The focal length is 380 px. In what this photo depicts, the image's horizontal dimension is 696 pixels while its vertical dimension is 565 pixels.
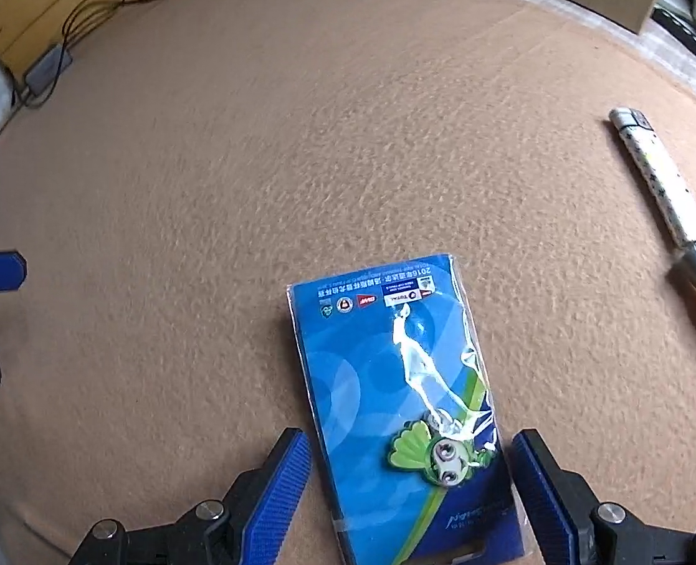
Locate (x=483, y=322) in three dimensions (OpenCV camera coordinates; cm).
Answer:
(4.7, 1.4, 12.8)

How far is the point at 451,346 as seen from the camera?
0.12 metres

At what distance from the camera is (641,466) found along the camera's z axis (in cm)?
9.6

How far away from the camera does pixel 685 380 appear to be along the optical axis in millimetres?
103

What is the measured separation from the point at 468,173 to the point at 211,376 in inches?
5.23

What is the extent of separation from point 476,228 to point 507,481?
0.308ft

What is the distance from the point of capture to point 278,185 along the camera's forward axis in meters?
0.17

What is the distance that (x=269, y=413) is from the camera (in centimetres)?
13.0

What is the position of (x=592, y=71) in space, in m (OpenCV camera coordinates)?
(0.140, -0.137, 0.175)

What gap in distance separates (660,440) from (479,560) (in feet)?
0.27

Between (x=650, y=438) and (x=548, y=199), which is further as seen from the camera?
(x=548, y=199)

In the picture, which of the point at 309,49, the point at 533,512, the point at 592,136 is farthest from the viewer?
the point at 309,49

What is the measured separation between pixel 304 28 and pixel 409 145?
148 mm

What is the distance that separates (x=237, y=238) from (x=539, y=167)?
0.14m

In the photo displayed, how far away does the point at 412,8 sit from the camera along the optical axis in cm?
22.3

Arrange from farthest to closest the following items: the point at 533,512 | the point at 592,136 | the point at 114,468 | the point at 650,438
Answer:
1. the point at 592,136
2. the point at 114,468
3. the point at 650,438
4. the point at 533,512

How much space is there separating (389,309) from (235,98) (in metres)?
0.17

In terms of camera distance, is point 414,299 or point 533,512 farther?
point 414,299

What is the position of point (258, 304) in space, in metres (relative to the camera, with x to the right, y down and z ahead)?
(-0.035, 0.008, 0.147)

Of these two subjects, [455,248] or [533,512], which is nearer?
[533,512]

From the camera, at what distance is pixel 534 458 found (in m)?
0.09

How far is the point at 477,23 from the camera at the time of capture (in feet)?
0.67

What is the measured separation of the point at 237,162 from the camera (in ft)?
0.59
